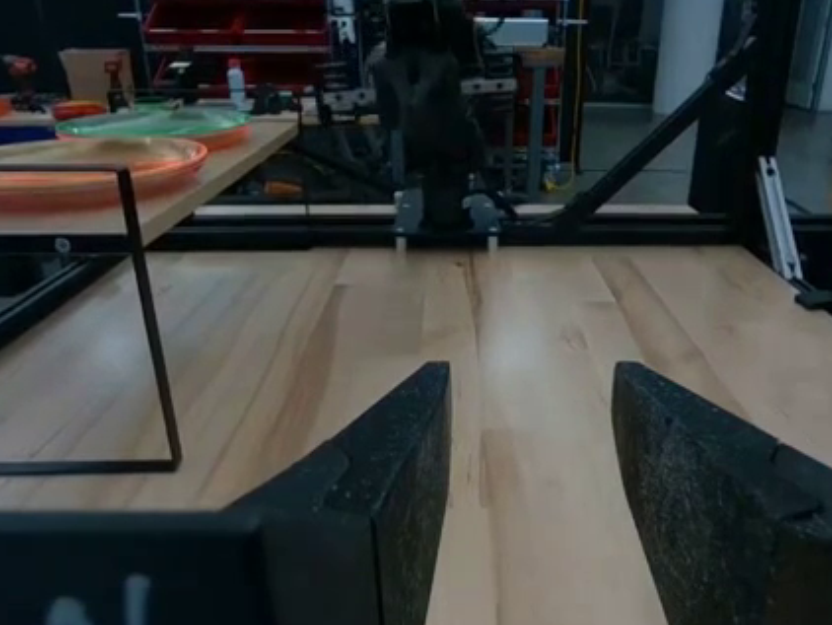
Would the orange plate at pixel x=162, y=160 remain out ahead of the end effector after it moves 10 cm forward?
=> yes
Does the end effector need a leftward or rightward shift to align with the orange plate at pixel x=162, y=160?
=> Left!
